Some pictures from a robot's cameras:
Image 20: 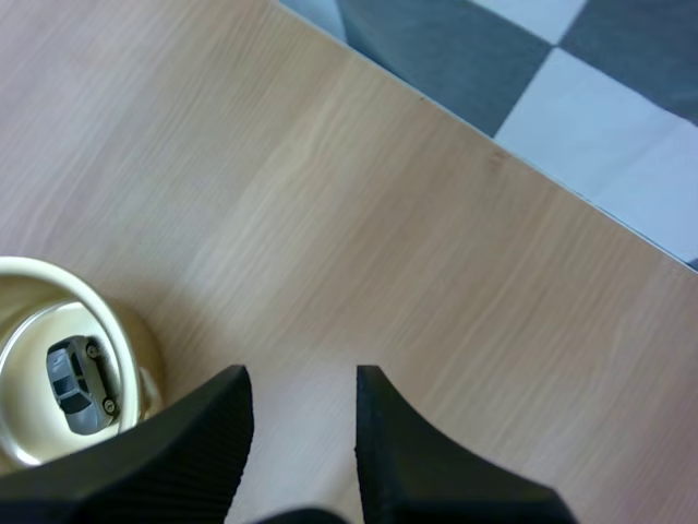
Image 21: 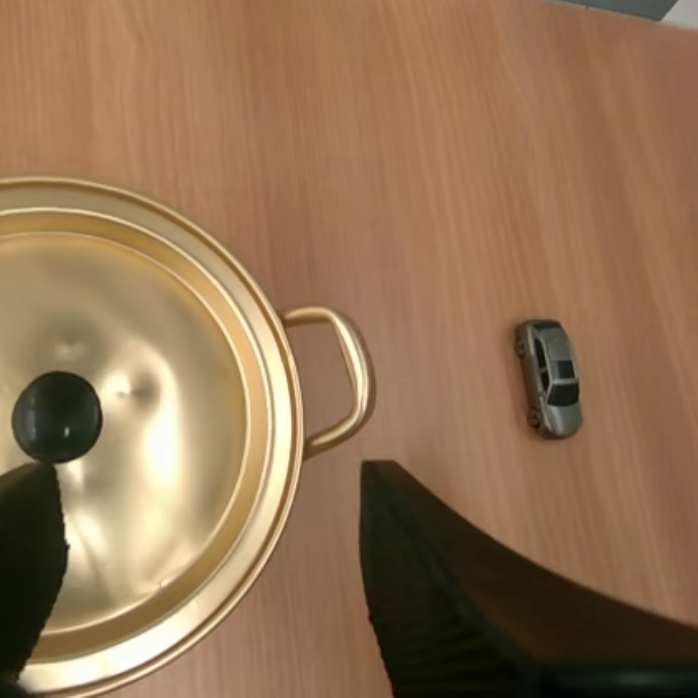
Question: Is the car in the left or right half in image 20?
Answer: left

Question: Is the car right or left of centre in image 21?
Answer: right

